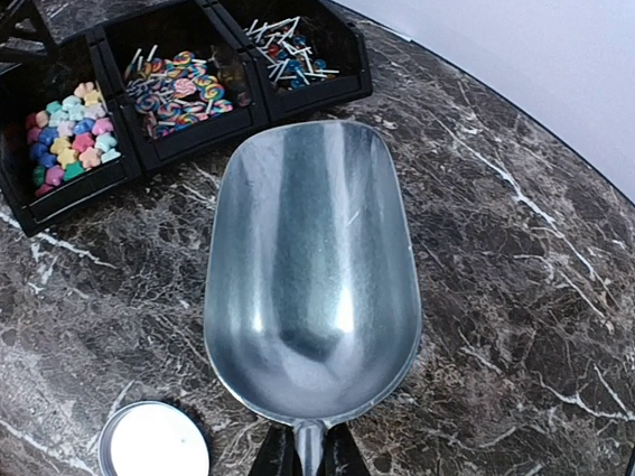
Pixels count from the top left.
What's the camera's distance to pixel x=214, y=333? Pixel x=214, y=333 sits about 10 cm away.
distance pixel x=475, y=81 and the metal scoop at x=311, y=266 Just about 47 cm.
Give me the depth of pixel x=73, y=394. It's 24 cm away.
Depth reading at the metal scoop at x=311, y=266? Roughly 12 cm from the viewpoint.
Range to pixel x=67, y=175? Pixel x=67, y=175 sits about 30 cm away.
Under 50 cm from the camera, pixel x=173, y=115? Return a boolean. true
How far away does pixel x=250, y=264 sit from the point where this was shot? That's 11 cm.
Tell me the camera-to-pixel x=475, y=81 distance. That's 47 cm.
